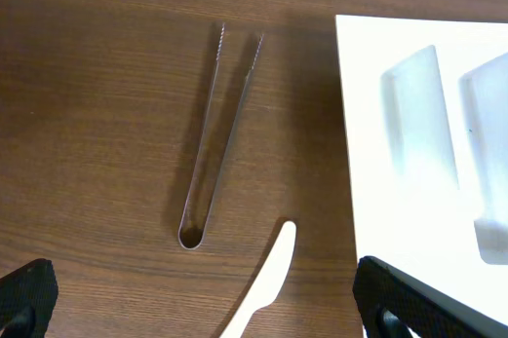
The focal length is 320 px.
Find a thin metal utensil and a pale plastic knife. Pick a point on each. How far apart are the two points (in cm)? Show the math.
Thin metal utensil: pixel (190, 232), depth: about 28.4 cm
Pale plastic knife: pixel (263, 290), depth: about 27.2 cm
Difference in the image plane: about 8.0 cm
Depth difference = 28.4 - 27.2 = 1.2 cm
Distance = sqrt(difference in the image plane^2 + depth difference^2) = sqrt(8.0^2 + 1.2^2) = 8.1 cm
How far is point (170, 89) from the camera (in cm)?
32.0
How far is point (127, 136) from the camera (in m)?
0.30
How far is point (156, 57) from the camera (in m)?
0.33
